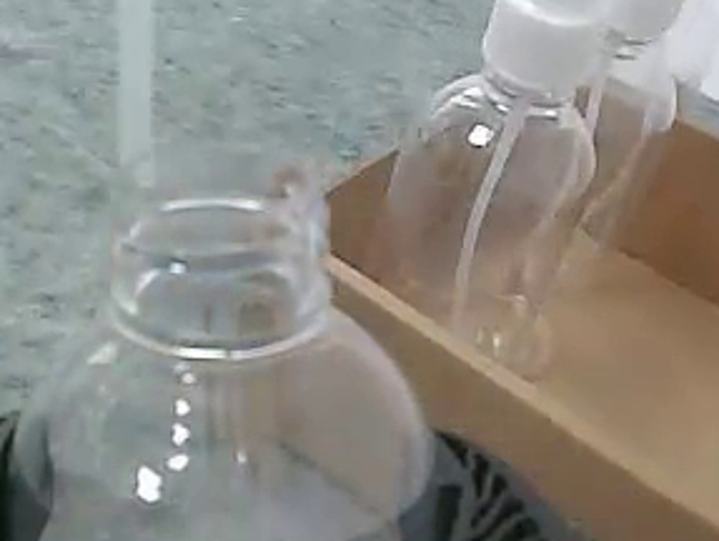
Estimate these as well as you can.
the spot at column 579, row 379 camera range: 35.9 cm.
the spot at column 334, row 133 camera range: 41.0 cm.
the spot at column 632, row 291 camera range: 39.4 cm.
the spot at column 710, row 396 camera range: 36.4 cm.
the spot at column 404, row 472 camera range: 11.5 cm.
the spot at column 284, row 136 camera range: 39.9 cm.
